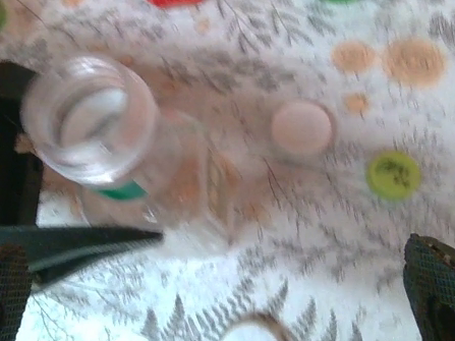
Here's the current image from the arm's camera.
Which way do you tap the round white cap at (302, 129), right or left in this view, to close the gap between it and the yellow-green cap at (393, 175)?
right
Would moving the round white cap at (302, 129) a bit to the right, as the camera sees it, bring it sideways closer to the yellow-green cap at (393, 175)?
yes
